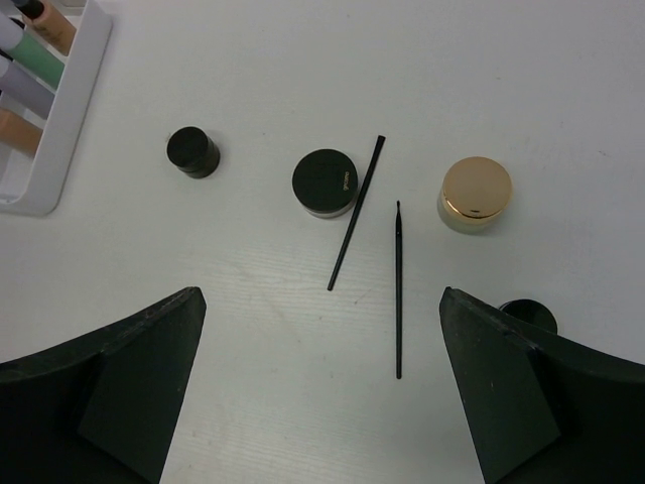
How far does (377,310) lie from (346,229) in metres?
0.081

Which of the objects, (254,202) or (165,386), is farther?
(254,202)

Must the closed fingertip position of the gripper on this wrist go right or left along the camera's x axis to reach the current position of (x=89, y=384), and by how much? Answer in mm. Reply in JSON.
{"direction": "left", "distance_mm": 46}

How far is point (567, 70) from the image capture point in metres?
0.382

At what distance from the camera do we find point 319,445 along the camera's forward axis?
339 mm

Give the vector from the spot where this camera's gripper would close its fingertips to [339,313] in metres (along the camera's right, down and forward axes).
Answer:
(0.018, 0.045, 0.214)

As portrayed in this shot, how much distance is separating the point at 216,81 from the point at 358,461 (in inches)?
16.15

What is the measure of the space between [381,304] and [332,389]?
0.087m

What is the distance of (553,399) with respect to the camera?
0.074m

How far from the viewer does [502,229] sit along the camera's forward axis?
35.7 centimetres

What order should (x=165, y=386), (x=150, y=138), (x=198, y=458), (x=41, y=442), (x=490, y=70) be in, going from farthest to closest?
1. (x=150, y=138)
2. (x=490, y=70)
3. (x=198, y=458)
4. (x=165, y=386)
5. (x=41, y=442)

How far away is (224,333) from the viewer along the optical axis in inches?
14.79

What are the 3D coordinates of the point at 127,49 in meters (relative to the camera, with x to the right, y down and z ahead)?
(-0.233, -0.232, 0.478)

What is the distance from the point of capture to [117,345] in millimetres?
90

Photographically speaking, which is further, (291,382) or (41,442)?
(291,382)

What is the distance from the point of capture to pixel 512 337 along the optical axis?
0.304 feet

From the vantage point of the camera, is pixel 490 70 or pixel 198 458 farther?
pixel 490 70

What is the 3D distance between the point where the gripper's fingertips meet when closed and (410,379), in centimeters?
22.8

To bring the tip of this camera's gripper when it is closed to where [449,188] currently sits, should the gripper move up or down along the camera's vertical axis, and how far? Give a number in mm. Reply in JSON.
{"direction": "up", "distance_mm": 64}

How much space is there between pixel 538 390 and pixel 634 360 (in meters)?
0.323

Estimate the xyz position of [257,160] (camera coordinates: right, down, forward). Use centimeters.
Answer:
(-6.4, -8.3, 41.3)

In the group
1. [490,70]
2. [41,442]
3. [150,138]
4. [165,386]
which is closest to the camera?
[41,442]

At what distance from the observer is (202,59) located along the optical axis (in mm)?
456

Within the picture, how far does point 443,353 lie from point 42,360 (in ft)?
1.037

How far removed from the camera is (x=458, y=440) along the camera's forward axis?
0.323 m

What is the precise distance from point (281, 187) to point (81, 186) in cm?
23.3

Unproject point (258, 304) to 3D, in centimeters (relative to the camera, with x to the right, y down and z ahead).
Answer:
(-5.7, 6.0, 37.7)
